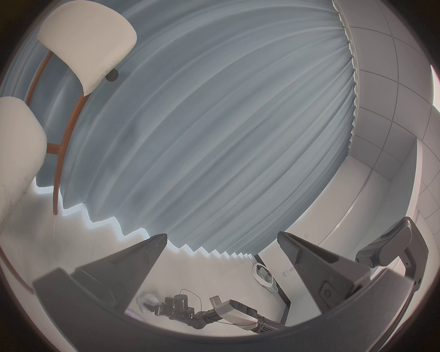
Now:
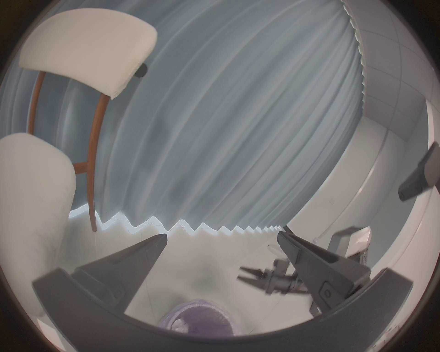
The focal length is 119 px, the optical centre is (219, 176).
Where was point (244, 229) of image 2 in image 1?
[209, 252]
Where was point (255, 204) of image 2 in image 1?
[222, 228]
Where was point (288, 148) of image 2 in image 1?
[262, 176]
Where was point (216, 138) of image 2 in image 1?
[185, 153]
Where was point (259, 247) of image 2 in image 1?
[222, 273]
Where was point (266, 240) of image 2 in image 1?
[233, 267]
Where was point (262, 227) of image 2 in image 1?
[230, 253]
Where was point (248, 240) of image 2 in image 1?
[211, 264]
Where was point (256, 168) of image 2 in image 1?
[225, 191]
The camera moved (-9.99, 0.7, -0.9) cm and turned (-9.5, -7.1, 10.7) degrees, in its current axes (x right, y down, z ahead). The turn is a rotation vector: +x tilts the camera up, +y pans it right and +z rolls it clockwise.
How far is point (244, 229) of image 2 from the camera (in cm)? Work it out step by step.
Match in image 1: (209, 252)
Lens distortion: too large to triangulate
Depth ~ 121.3 cm
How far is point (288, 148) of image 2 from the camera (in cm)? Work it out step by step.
Match in image 1: (262, 176)
Lens distortion: too large to triangulate
Depth ~ 71.2 cm
